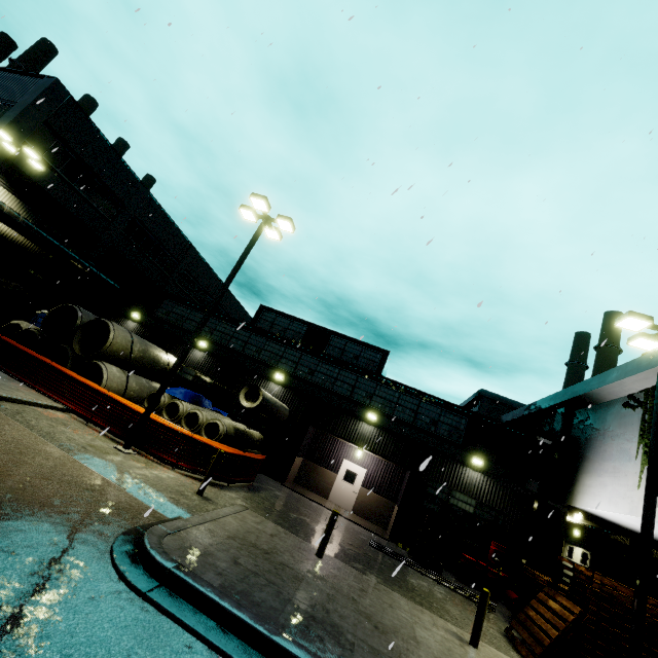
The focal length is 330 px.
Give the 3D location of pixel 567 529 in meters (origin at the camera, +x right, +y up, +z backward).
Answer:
(15.92, -13.44, -22.00)

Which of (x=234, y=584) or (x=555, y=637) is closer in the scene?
(x=234, y=584)

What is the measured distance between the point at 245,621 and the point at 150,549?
1918mm

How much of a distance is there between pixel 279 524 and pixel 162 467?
4.24m

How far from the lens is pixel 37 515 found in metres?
5.39

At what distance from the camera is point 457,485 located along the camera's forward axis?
17.1 metres

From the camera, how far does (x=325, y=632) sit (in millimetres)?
5387

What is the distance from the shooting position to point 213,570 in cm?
568

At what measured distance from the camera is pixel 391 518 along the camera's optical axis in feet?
60.6

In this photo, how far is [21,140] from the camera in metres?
19.0

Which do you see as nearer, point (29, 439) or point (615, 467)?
point (29, 439)

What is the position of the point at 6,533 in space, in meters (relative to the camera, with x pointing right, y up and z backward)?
(-4.57, -2.89, -4.66)

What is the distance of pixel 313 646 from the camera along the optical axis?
4883 mm

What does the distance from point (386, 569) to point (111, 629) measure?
982cm

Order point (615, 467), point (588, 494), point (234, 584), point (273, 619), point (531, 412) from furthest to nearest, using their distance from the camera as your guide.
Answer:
point (531, 412)
point (588, 494)
point (615, 467)
point (234, 584)
point (273, 619)

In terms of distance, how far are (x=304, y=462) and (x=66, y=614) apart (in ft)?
57.1

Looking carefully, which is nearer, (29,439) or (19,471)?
(19,471)

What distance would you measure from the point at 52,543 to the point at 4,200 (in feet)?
77.2

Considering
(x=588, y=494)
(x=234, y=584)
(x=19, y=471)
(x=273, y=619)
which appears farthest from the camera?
(x=588, y=494)

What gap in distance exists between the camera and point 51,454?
802cm

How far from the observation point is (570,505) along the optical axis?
15680mm

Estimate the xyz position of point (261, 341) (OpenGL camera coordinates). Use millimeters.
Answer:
(-4494, -858, -21953)

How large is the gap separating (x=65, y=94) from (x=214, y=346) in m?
17.9
